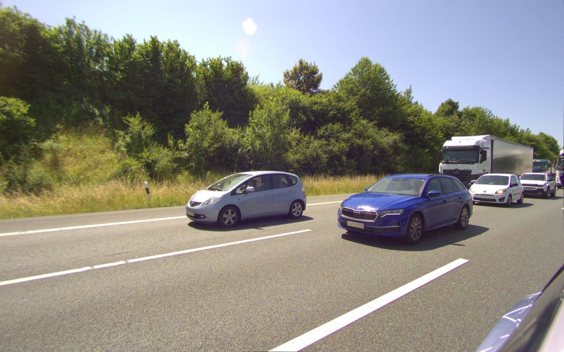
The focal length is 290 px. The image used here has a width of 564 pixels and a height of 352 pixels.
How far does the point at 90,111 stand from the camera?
752 inches

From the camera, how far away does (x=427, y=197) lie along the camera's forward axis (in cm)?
655

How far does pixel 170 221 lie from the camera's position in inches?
335

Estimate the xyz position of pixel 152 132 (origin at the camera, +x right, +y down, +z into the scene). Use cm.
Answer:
(-793, -245, 1832)

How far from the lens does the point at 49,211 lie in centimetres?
1019

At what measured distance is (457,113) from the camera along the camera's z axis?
50702 mm

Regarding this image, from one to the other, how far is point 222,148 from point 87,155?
31.3 ft

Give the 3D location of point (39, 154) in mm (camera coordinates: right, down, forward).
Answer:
(-12474, -924, 15249)

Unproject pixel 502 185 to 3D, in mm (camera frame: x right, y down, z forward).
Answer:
(10237, 550, 13292)

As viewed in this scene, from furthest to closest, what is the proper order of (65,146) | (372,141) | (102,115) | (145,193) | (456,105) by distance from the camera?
(456,105) → (372,141) → (102,115) → (65,146) → (145,193)

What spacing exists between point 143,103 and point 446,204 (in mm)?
20533

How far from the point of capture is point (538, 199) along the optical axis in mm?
16317

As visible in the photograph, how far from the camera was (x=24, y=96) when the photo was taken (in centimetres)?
1810

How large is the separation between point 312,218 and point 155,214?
17.3 ft

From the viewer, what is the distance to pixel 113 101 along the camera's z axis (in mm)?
22213

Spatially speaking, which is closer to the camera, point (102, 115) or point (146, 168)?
point (146, 168)

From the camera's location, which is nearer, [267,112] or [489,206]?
[489,206]

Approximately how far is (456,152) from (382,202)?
1788 cm

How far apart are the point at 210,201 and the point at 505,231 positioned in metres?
7.54

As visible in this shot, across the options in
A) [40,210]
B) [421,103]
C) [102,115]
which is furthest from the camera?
[421,103]

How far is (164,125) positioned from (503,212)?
69.2 ft

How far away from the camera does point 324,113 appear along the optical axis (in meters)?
29.2

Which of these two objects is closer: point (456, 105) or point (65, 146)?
point (65, 146)
